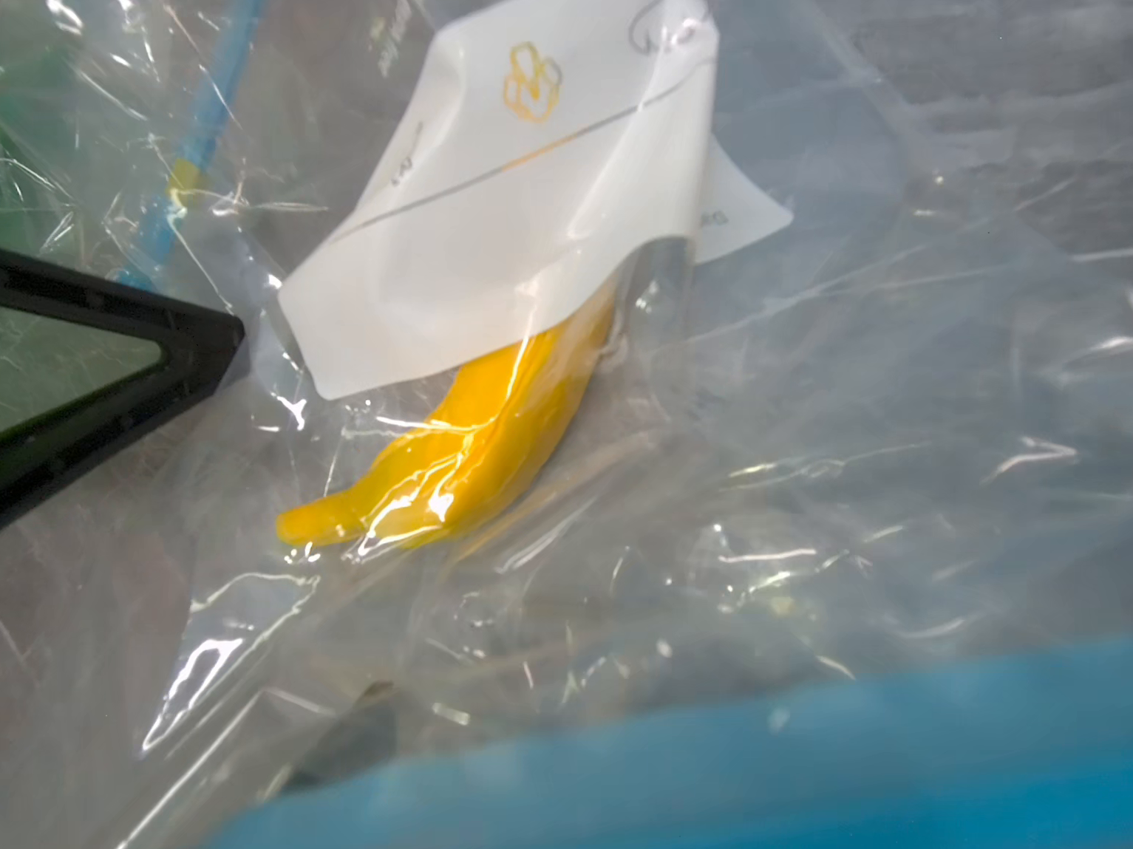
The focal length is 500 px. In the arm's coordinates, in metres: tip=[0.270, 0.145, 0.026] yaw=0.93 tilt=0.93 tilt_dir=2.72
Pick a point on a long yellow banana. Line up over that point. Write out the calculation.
Long yellow banana: at (441, 481)
Going straight down, the gripper lands at: (587, 705)
Offset right in the image ≈ -0.030 m
Offset up in the image ≈ 0.045 m
Image right, in the arm's axes = (cos(yaw), sin(yaw)) = (cos(0.93), sin(0.93)) = (0.598, 0.802)
Image up, in the arm's axes = (-sin(yaw), cos(yaw)) = (-0.802, 0.598)
Move = offset right × image right + offset up × image up = -0.030 × (0.598, 0.802) + 0.045 × (-0.802, 0.598) = (-0.054, 0.003) m
Target = tip + move = (0.270, 0.145) + (-0.054, 0.003) = (0.216, 0.148) m
Length of the move = √((-0.054)² + 0.003²) = 0.054 m
Lined up before the move (within 0.02 m)? 0.054 ≥ 0.02, so no
